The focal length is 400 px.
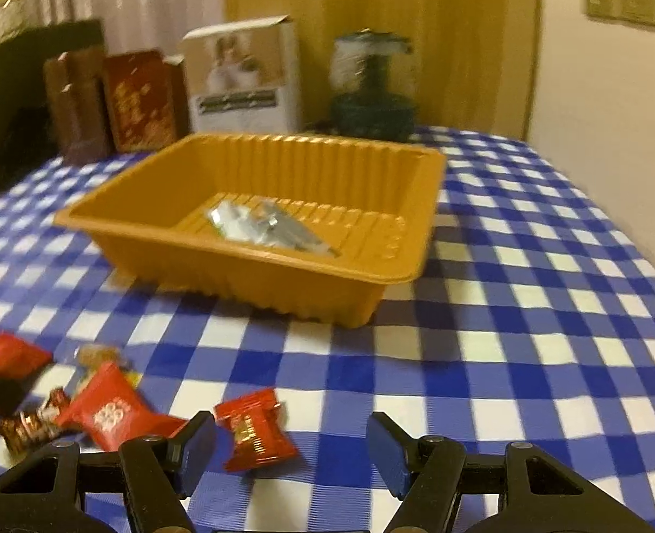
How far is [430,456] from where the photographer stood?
0.086 metres

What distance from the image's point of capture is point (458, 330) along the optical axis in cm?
25.5

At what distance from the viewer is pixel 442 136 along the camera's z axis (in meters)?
0.619

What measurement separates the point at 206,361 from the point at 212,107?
401 mm

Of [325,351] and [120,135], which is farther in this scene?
[120,135]

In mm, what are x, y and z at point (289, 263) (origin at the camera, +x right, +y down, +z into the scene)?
(-19, -2, 206)

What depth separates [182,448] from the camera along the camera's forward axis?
88 mm

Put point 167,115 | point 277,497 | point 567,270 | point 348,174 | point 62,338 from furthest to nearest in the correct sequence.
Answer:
point 167,115 → point 348,174 → point 567,270 → point 62,338 → point 277,497

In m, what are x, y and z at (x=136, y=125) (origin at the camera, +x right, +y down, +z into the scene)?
(-0.287, -0.228, 0.551)

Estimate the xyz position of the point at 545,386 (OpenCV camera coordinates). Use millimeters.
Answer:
(134, 67, 213)

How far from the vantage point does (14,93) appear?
65.0 centimetres

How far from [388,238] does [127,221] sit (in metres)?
0.231

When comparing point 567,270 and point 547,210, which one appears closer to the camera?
point 567,270

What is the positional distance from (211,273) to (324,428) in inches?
5.01

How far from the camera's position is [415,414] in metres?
0.201

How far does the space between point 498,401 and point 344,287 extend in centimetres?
11.0

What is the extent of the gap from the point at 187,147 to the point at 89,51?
1.041 ft

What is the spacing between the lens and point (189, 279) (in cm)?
27.7

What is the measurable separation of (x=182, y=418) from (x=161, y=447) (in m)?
0.107

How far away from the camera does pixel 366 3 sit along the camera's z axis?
21.27 inches

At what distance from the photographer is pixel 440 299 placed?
282 mm

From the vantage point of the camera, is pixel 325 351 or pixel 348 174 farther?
pixel 348 174

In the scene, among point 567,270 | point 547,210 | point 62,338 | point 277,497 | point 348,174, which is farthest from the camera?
point 547,210
